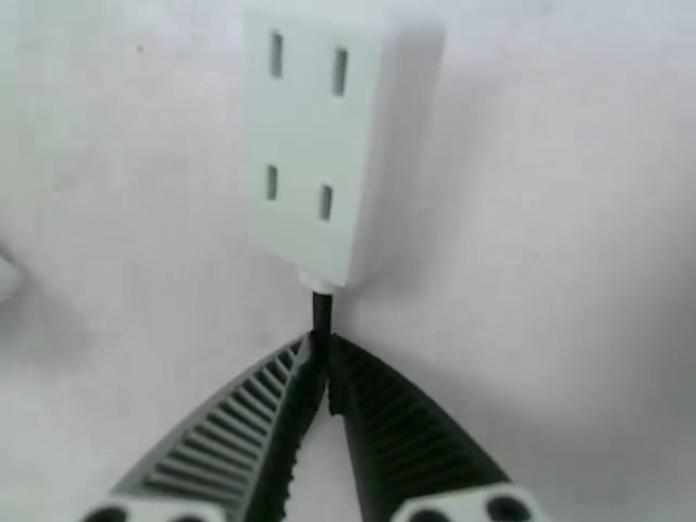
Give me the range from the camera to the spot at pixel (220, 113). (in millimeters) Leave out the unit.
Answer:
111
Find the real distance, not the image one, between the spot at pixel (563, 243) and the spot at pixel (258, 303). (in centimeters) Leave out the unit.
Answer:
7.7
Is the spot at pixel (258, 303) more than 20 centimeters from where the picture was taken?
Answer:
Nope
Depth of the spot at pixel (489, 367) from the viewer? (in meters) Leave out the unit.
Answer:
0.130
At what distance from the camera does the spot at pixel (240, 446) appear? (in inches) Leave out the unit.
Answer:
3.6
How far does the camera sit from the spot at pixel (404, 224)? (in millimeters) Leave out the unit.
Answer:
118
